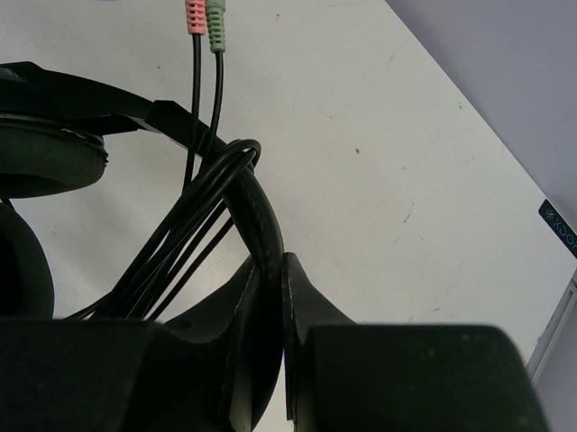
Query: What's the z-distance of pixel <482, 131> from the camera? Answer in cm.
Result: 54.6 cm.
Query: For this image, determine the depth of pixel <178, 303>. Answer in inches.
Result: 14.5 in from the camera.
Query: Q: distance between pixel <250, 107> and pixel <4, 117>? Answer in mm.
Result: About 333 mm.
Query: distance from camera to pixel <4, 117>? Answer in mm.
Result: 118 mm or so.
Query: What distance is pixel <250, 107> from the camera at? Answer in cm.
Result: I'd estimate 43.0 cm.
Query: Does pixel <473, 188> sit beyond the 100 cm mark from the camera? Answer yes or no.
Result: no
